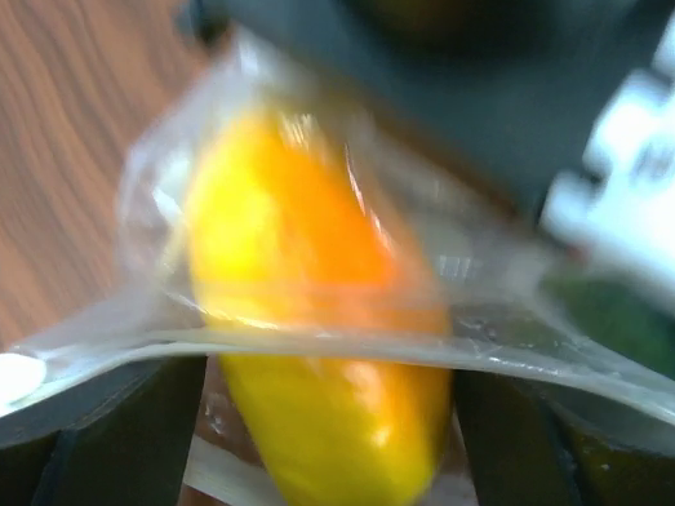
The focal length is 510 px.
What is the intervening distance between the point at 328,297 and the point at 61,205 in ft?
0.404

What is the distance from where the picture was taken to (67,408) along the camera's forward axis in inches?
3.30

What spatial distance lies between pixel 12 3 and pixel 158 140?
0.317ft

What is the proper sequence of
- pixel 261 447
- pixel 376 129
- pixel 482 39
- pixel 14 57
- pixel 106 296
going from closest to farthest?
pixel 482 39 < pixel 376 129 < pixel 261 447 < pixel 106 296 < pixel 14 57

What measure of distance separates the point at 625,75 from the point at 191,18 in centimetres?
7.6

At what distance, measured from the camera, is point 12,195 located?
18.3 cm

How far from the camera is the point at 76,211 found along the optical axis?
0.181 metres

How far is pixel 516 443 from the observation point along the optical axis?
0.094 metres

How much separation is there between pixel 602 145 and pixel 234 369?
0.284 ft

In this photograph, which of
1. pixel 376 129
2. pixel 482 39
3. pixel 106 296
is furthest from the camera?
pixel 106 296

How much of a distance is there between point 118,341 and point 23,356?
0.108ft

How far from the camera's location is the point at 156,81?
0.655ft

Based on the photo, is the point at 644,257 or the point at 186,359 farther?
the point at 186,359

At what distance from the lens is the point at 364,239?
12.1 cm

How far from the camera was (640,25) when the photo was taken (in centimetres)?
8.1

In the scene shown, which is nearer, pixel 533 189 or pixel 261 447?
pixel 533 189

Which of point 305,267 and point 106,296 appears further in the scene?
point 106,296

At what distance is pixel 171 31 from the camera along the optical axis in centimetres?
20.8

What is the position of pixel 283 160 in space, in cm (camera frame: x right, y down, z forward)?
(-1.3, -2.2, 12.2)

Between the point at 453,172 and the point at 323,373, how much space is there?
0.164 ft

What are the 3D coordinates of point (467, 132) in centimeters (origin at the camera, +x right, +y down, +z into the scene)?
(2.1, -1.9, 8.3)

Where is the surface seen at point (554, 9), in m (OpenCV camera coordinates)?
(0.030, -0.033, 0.071)

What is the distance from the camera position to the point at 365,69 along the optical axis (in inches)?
3.45
